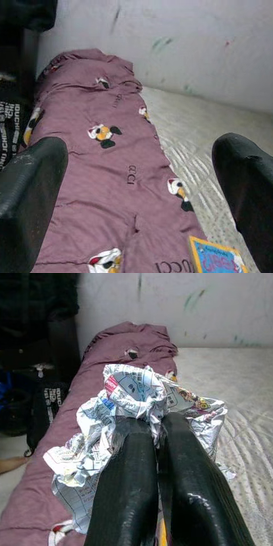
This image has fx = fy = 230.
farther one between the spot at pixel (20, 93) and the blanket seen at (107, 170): the spot at pixel (20, 93)
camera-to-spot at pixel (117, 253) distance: 439 mm
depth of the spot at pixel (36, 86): 1171 mm
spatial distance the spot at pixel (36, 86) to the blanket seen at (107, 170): 766 mm
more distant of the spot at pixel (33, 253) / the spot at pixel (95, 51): the spot at pixel (95, 51)
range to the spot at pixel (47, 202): 80 mm
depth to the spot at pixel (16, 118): 988 mm
